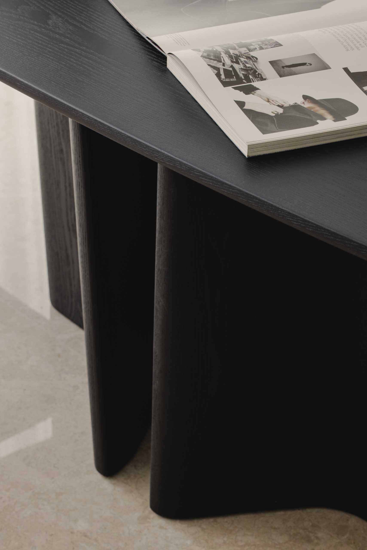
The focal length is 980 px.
| 3D distance between point (x=247, y=263) and the black table leg located at (x=117, y=289) | 18 cm |
| 3D dist point (x=56, y=328) to point (x=212, y=414) | 42 cm |
| closer: point (x=212, y=414) or point (x=56, y=328) | point (x=212, y=414) |
| the black table leg located at (x=117, y=289)/point (x=247, y=263) farther from lens | the black table leg located at (x=117, y=289) |
